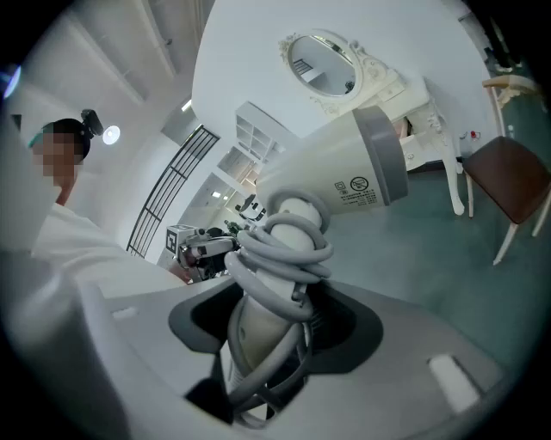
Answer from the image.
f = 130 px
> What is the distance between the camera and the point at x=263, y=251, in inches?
2.9 inches.
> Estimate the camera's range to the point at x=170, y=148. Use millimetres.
Maybe 3095 millimetres.
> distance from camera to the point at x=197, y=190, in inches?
Around 133.0 inches.
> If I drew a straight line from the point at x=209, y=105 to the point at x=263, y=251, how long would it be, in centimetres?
They're about 331.4 centimetres apart.
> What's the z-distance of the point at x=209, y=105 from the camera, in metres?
2.010 metres or so.
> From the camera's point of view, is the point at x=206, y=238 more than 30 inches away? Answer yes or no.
no
